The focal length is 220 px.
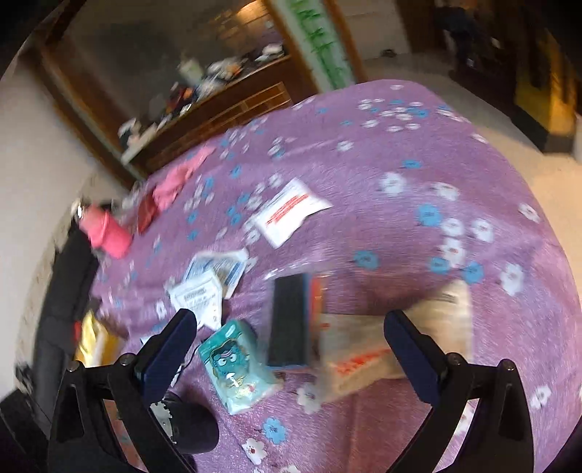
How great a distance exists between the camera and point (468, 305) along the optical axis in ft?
0.37

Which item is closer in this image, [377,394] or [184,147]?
[377,394]

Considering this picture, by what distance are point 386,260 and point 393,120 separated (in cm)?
25.1

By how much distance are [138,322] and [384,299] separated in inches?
13.14

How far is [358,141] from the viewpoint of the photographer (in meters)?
0.29

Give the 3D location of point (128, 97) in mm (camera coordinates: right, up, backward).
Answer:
(-1048, 952, -916)

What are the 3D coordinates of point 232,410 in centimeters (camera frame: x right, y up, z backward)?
(-4.7, -13.6, -14.2)

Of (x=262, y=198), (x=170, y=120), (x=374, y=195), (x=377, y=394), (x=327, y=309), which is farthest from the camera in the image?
(x=170, y=120)

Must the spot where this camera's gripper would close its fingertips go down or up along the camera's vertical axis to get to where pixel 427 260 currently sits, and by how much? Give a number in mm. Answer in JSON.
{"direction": "up", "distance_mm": 24}

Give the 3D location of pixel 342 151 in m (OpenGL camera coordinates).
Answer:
(0.073, 0.130, -0.287)

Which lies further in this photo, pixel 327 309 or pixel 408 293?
pixel 327 309

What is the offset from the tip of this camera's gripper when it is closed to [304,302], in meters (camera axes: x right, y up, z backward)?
(0.010, -0.007, -0.037)

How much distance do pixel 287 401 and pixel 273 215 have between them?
198 mm

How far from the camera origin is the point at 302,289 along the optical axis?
0.18m

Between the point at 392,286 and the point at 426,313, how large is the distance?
0.06 m

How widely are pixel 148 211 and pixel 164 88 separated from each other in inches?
42.24

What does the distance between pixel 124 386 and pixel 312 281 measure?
0.512ft

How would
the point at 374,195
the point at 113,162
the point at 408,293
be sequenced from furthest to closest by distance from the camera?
1. the point at 113,162
2. the point at 374,195
3. the point at 408,293

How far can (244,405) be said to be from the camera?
14.3 cm

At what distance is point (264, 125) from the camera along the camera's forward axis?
17.39 inches

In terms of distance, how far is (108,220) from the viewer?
385 mm

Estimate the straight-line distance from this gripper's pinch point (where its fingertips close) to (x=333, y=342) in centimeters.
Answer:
4.0

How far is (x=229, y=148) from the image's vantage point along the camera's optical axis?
447mm

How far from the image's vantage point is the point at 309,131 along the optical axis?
0.36m

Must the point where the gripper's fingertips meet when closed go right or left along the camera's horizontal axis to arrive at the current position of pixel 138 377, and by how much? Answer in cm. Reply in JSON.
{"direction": "left", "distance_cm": 5.4}

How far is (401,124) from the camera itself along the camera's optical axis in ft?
0.90

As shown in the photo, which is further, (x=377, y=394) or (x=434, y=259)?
(x=434, y=259)
